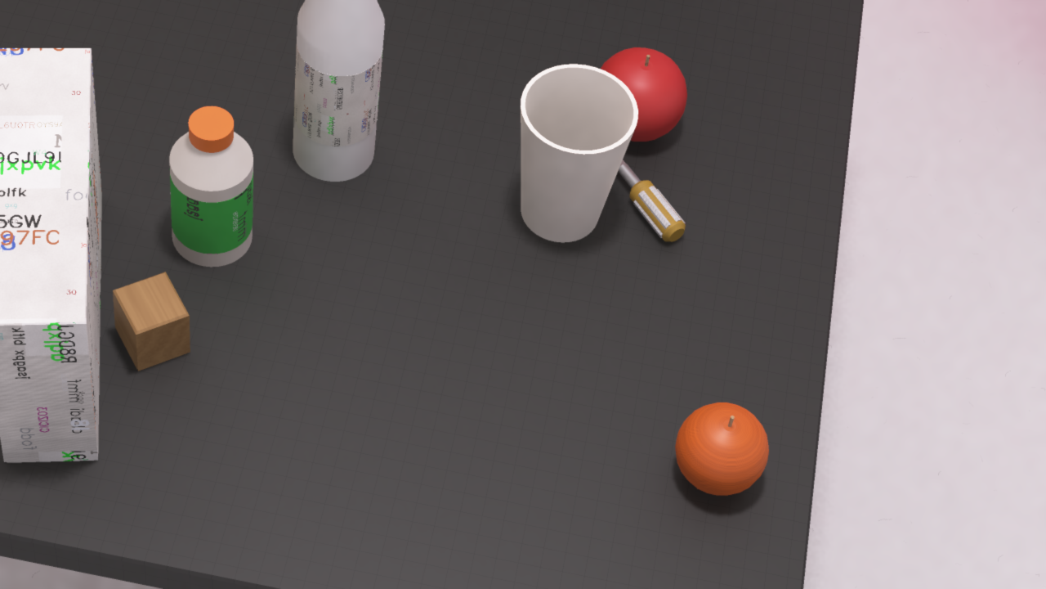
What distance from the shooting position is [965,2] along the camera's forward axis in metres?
2.663

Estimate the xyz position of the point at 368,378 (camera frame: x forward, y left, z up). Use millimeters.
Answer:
(1521, 106, -57)

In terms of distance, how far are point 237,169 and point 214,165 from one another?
17 mm

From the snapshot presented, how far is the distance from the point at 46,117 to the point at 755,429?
1.654 feet

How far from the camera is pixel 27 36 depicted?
65.82 inches

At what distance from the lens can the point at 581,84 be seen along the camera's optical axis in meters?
1.569

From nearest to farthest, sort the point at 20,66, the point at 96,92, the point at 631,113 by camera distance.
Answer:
the point at 20,66 → the point at 631,113 → the point at 96,92

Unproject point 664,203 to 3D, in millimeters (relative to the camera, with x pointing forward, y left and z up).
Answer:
(1615, -103, 66)

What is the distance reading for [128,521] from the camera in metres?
1.436

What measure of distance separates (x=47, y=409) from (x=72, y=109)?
0.194 m

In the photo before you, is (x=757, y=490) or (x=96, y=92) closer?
(x=757, y=490)

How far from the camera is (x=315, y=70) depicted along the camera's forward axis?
5.021 feet

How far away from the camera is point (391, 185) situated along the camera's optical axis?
1624mm

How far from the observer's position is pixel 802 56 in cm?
174.5

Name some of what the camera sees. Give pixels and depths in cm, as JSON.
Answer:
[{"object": "bottle", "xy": [212, 190], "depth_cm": 149.5}, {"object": "box", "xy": [49, 256], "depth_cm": 136.1}]

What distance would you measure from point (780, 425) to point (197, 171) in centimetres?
43.6

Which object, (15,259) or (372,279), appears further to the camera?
(372,279)

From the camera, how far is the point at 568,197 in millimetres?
1558
